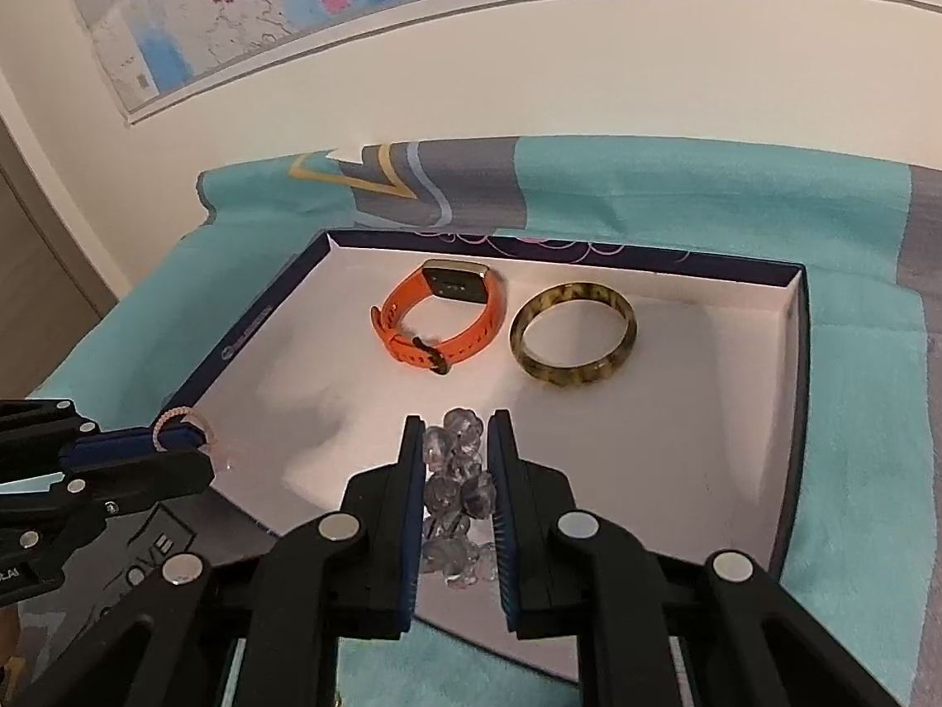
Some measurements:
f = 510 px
Which half of the photo, right or left, would you crop off to keep the part of the box at [687, 448]?
[A] right [B] left
Answer: [B] left
Which direction, left or right, would a camera pan that heads away from the box at [687, 448]?
[A] left [B] right
Answer: [A] left
